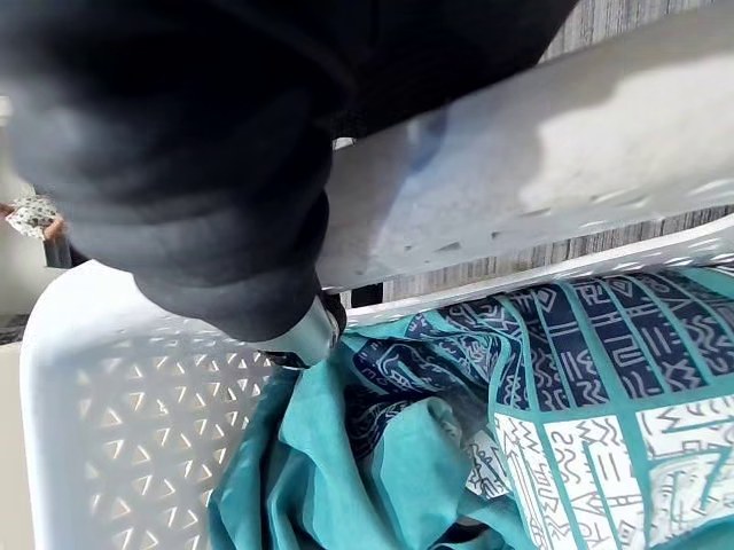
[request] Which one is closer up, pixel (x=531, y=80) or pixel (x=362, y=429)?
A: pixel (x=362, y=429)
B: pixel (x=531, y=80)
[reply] B
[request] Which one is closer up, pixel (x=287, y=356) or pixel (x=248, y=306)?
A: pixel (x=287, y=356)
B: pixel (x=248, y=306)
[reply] B
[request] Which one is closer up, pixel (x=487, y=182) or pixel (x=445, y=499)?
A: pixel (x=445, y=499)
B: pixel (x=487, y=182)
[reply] B
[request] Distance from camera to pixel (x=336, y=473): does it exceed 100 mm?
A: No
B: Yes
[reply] B
